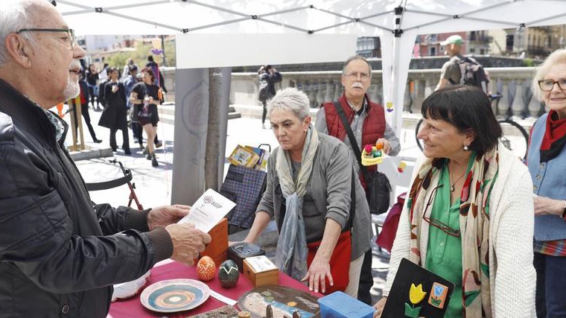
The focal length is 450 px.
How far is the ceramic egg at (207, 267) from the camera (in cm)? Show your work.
Edges: (206, 255), (206, 281)
Physical span ~ 13.3 cm
Span in pixels = 281 - 255 = 26 px
Distance from the camera = focal length * physical span / span in pixels = 450 * 13.3 / 26 = 230.2 cm
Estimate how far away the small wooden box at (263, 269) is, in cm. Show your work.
Edges: (242, 270), (279, 270)
Physical span ~ 17.7 cm
Span in pixels = 279 - 242 = 37 px
Distance from the camera = focal length * physical span / span in pixels = 450 * 17.7 / 37 = 215.3 cm
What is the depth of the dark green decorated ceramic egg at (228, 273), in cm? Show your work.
Edges: (228, 259), (228, 288)
Physical span ~ 14.1 cm
Span in pixels = 288 - 259 = 29 px
Distance from the camera = focal length * physical span / span in pixels = 450 * 14.1 / 29 = 218.8 cm
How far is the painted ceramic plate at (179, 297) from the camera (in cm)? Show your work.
Edges: (139, 299), (210, 291)
Physical span ~ 33.2 cm
Span in pixels = sqrt((210 - 139)**2 + (299 - 291)**2) = 71 px
Distance from the camera = focal length * physical span / span in pixels = 450 * 33.2 / 71 = 210.4 cm
